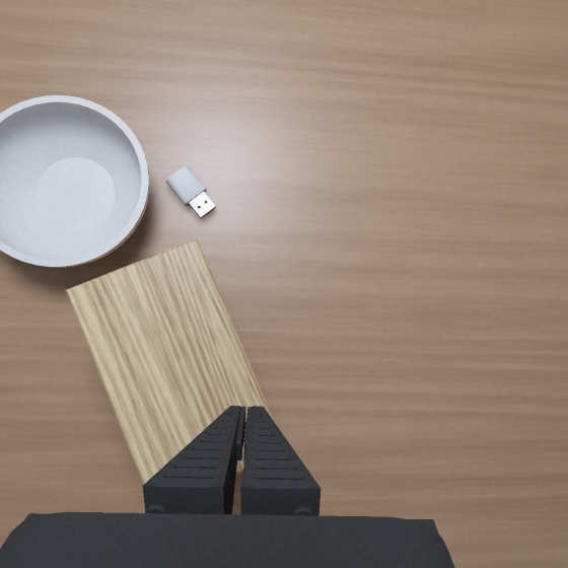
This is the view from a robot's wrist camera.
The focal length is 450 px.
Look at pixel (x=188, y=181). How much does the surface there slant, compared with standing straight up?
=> 89 degrees
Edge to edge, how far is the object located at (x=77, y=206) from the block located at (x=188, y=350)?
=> 1.9 cm
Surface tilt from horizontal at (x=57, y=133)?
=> 42 degrees
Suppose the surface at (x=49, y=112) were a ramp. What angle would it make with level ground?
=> 75 degrees
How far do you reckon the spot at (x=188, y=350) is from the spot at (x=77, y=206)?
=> 13.2 cm
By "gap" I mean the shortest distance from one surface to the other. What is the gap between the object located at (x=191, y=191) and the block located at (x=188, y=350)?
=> 2.7 cm
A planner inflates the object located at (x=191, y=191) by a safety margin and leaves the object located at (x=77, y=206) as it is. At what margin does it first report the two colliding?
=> 1.5 cm
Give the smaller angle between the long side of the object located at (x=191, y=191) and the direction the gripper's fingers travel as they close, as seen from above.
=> 50 degrees
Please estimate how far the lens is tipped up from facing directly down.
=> 8 degrees
